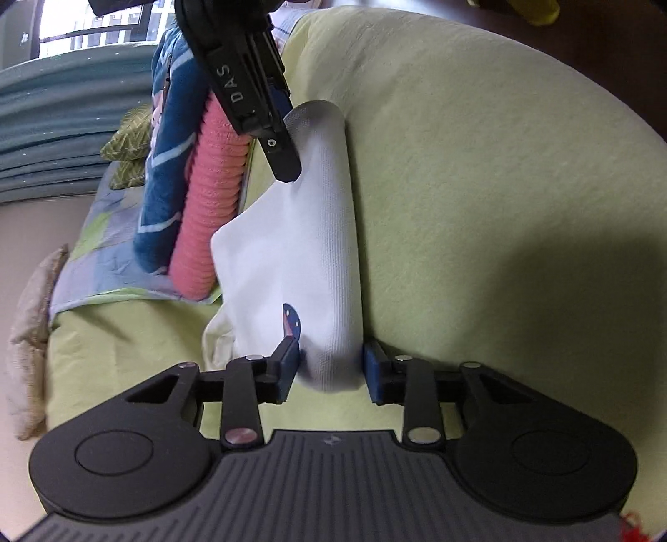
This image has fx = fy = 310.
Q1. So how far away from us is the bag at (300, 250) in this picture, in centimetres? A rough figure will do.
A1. approx. 18 centimetres

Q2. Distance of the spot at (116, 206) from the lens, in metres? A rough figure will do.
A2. approx. 0.72 metres

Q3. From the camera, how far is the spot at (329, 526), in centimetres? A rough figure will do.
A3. approx. 4 centimetres

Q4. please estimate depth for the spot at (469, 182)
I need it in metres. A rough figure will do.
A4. approx. 0.11 metres

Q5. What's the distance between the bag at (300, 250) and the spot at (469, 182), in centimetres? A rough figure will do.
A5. approx. 10 centimetres

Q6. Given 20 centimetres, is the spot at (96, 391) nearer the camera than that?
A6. no

